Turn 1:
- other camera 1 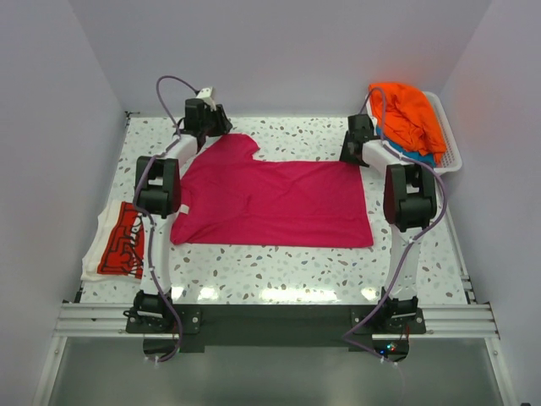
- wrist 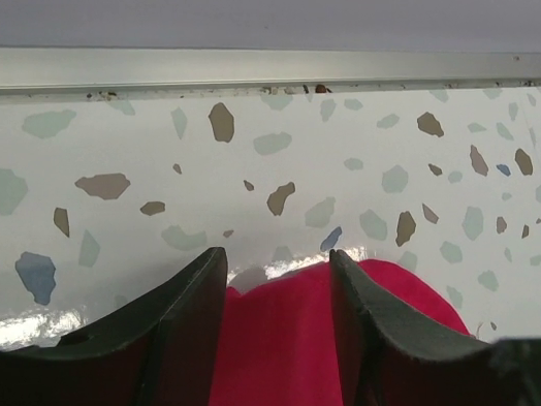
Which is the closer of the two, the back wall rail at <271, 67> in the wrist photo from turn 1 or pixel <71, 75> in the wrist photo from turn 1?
Pixel <71, 75> in the wrist photo from turn 1

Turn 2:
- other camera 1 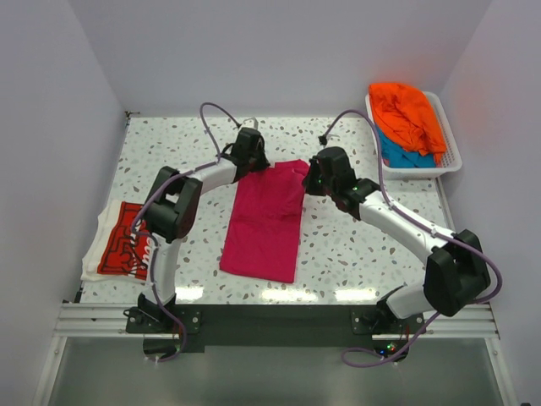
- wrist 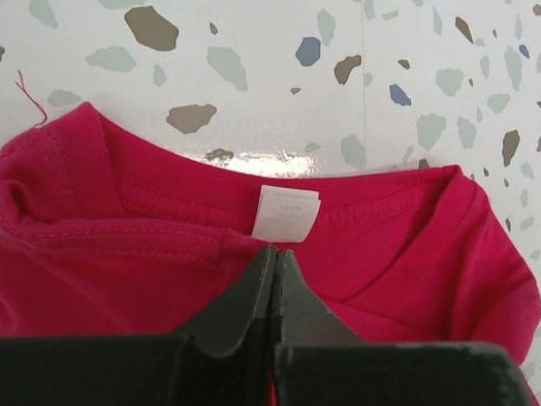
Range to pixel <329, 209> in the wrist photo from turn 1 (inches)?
8.2 inches

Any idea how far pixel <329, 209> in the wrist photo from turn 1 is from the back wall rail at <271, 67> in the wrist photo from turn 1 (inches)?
3.4 inches

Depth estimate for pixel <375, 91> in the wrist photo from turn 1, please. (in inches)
9.4 inches

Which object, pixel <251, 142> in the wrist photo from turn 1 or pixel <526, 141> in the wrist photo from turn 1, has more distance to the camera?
Pixel <526, 141> in the wrist photo from turn 1

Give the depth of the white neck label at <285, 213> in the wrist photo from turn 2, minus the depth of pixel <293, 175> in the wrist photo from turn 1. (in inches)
-1.6 inches

